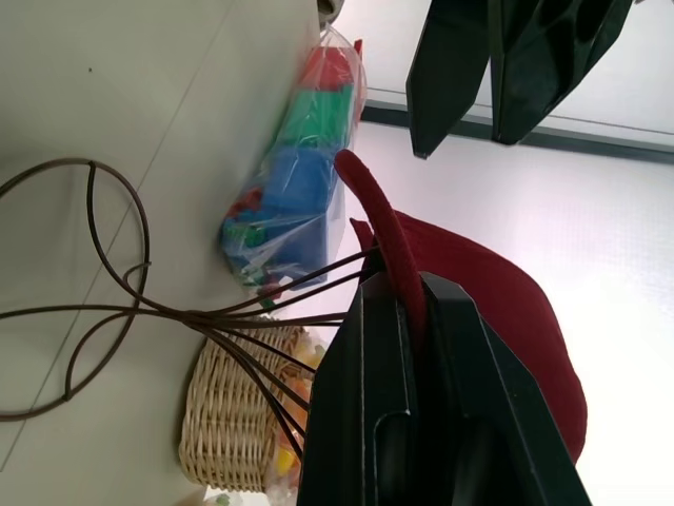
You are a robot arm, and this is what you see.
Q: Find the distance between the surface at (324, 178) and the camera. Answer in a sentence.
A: Seen from the camera, the surface at (324, 178) lies at a depth of 37.2 cm.
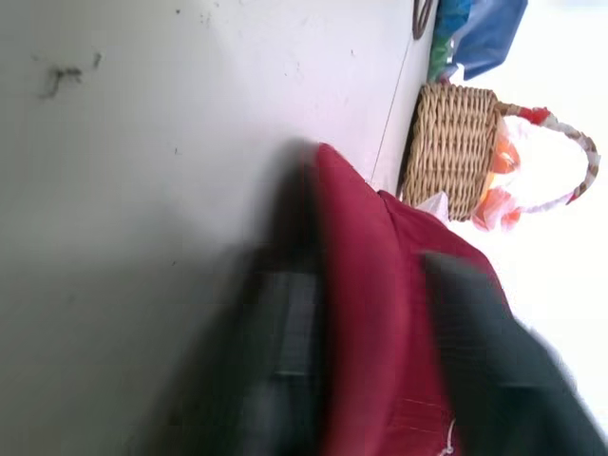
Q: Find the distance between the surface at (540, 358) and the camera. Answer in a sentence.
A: Seen from the camera, the surface at (540, 358) lies at a depth of 6.3 cm.
